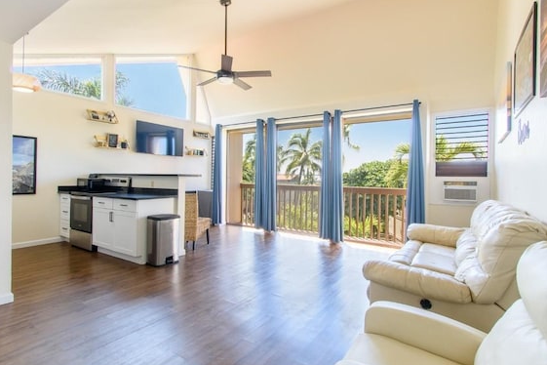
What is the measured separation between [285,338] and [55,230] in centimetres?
487

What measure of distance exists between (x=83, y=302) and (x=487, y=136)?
219 inches

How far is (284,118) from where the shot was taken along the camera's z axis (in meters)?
6.14

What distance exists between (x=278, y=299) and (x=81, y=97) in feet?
16.7

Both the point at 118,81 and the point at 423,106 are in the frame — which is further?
the point at 118,81

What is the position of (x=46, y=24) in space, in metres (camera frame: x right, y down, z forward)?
(-3.15, -2.19, 3.86)

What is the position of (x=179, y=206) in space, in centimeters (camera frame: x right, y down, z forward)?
(-144, 36, 434)

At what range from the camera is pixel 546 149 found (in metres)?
1.65

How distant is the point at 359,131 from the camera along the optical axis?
5900 millimetres

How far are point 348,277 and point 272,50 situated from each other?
4.25m

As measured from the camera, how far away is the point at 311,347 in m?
2.09

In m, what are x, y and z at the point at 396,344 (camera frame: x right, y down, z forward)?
(0.58, 0.77, 1.37)

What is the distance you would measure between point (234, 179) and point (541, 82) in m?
6.34

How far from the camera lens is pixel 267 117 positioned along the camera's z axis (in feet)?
20.9

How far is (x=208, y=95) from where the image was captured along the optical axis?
7.16 metres

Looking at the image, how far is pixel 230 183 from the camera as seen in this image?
24.2ft

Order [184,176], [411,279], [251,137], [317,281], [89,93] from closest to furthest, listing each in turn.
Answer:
[411,279] < [317,281] < [184,176] < [89,93] < [251,137]

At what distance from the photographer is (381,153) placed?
18.5 feet

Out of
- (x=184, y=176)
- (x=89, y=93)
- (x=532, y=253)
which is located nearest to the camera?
(x=532, y=253)

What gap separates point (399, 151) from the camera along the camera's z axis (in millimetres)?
5374

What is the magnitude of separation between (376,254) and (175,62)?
609 centimetres

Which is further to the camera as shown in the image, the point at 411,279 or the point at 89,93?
the point at 89,93

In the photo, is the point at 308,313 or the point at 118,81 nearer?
the point at 308,313
